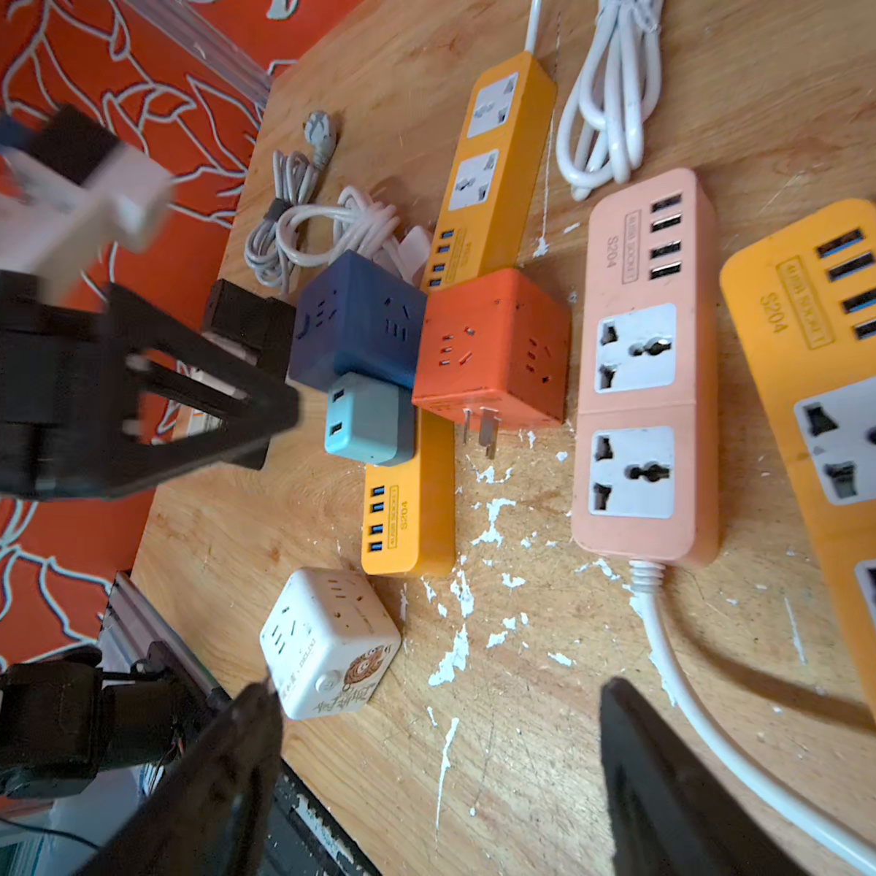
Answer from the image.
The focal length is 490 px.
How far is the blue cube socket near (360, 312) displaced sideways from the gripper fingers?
0.043 m left
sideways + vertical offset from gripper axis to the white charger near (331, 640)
0.058 m left, then 0.124 m down
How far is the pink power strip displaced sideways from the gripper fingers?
0.085 m right
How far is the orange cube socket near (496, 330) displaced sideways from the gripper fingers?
0.026 m right
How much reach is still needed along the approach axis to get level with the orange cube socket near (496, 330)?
0.161 m
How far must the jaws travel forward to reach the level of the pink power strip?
0.123 m
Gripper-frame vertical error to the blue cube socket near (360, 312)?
0.022 m up
